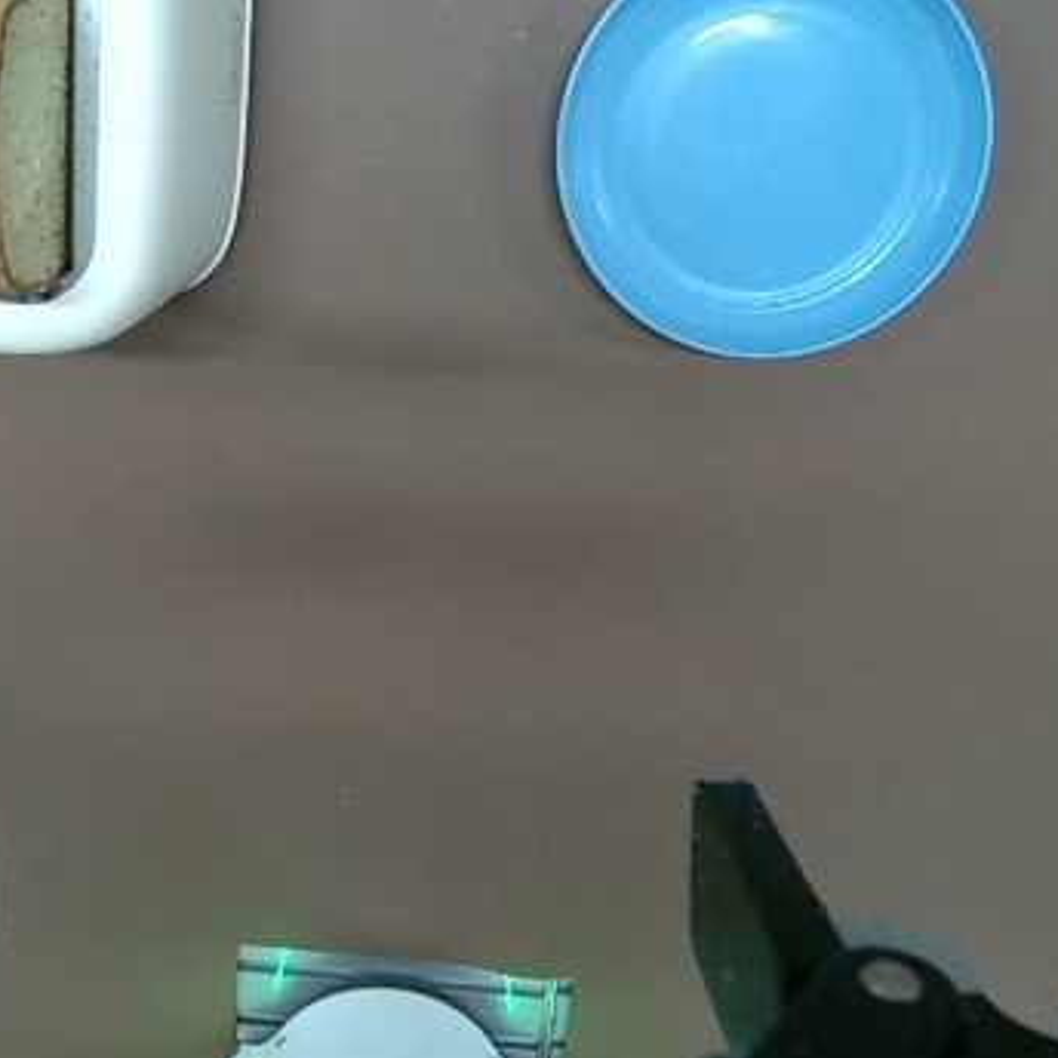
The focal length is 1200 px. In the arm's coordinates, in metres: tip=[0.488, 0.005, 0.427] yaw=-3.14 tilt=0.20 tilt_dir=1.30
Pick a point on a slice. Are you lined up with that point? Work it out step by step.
Slice: pixel (1, 109)
Where the gripper would land: (445, 237)
Error right in the picture ≈ -0.126 m
Error up in the picture ≈ 0.080 m
Picture right, in the arm's axes = (cos(yaw), sin(yaw)) = (cos(-3.14), sin(-3.14)) = (-1.000, -0.002)
Picture up, in the arm's axes = (-sin(yaw), cos(yaw)) = (0.002, -1.000)
Move = error right * picture right + error up * picture up = -0.126 * (-1.000, -0.002) + 0.080 * (0.002, -1.000) = (0.126, -0.080) m
Target = tip + move = (0.488, 0.005) + (0.126, -0.080) = (0.614, -0.075) m
Length of the move = sqrt(0.126^2 + (-0.080)^2) = 0.149 m
Lined up (within 0.02 m)? 0.149 >= 0.02, so no
